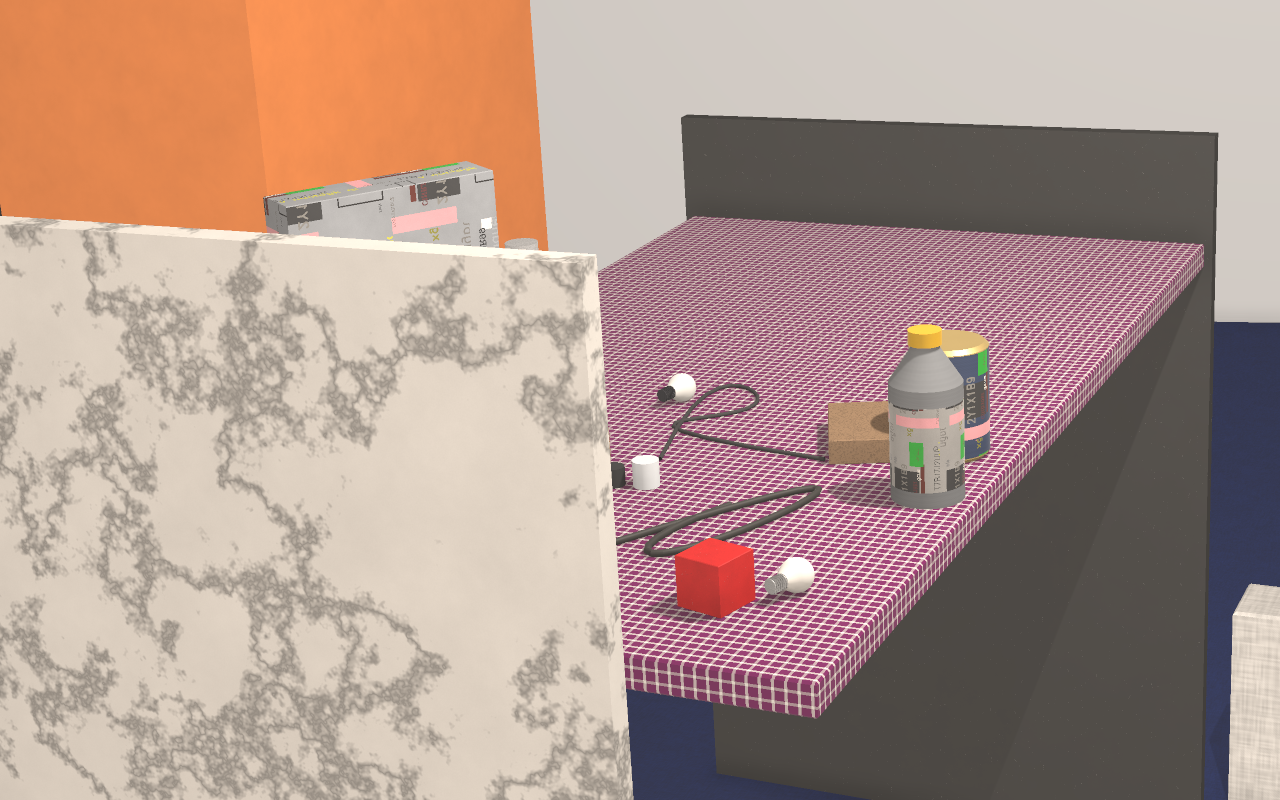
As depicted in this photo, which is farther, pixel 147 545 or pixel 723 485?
pixel 723 485

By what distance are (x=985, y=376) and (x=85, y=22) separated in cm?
137.7

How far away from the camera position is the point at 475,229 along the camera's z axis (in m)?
2.061

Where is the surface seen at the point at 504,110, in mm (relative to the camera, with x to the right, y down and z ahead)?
(-202, -431, 3350)

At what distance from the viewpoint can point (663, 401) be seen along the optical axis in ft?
7.482

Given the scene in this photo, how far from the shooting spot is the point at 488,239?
207.1 centimetres

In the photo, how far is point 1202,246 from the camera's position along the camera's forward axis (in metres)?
2.759

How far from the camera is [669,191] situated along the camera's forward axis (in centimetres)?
556.6

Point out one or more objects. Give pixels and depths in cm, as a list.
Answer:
- cap [646, 472]: 206.0 cm
- bulb [791, 577]: 180.4 cm

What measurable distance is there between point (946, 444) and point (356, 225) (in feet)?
1.824

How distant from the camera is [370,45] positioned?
9.870 feet

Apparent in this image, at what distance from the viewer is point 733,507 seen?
2.000 m

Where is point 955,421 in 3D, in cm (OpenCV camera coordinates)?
(27.5, 1.9, 196.2)

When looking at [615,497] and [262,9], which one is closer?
[615,497]

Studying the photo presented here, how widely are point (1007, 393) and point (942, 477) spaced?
323mm

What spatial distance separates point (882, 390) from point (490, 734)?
1.015 meters

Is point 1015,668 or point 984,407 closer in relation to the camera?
point 984,407

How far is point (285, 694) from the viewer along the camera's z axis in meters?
1.431
